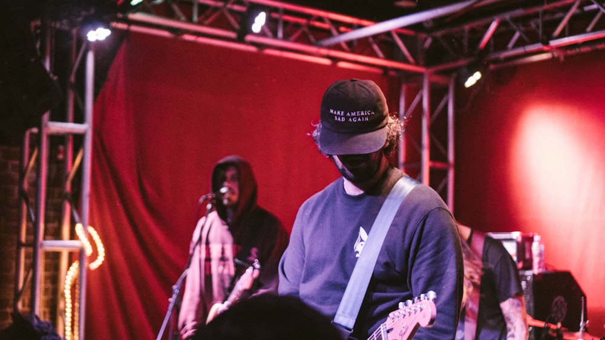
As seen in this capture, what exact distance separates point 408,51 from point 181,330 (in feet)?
17.3

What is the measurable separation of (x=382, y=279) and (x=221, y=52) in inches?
242

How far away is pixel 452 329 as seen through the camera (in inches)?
90.1

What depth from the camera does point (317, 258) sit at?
2.67 m

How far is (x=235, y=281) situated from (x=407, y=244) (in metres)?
3.43

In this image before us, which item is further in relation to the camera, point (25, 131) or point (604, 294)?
point (604, 294)

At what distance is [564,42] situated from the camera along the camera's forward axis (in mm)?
7602

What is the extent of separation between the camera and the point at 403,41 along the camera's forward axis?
9344 mm

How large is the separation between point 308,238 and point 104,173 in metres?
4.95

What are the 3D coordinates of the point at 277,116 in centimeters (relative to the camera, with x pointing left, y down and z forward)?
(32, -70, 862)

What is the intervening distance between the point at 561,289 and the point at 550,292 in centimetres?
19

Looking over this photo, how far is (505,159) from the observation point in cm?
938

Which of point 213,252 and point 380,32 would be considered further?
point 380,32

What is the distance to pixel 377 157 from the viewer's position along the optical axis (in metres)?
2.57

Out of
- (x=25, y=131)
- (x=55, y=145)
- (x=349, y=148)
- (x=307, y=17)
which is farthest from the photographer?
(x=307, y=17)

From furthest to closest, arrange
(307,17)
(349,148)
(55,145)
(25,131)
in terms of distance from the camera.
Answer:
(307,17), (55,145), (25,131), (349,148)

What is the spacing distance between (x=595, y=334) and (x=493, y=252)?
3.82 meters

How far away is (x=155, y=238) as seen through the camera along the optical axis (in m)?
7.43

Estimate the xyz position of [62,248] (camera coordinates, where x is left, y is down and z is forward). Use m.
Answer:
(2.29, 0.75, 6.23)

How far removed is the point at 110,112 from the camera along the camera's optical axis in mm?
7242

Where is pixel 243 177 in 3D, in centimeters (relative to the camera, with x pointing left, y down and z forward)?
(57, 8, 632)

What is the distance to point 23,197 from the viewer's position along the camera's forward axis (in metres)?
6.39

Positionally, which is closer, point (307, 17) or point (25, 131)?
point (25, 131)
